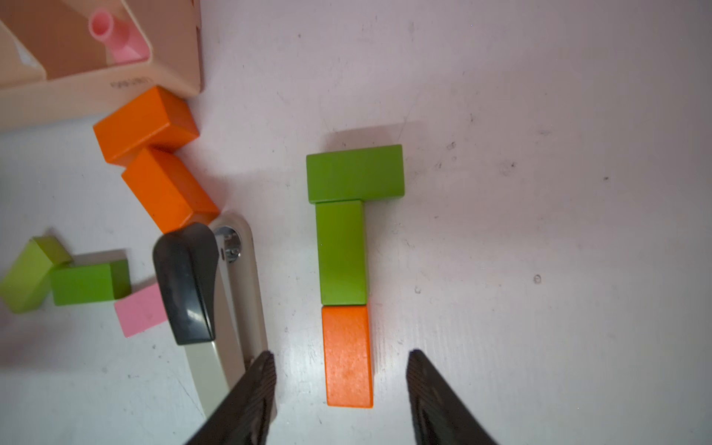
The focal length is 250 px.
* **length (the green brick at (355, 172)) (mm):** 61
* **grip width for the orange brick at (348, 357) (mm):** 30
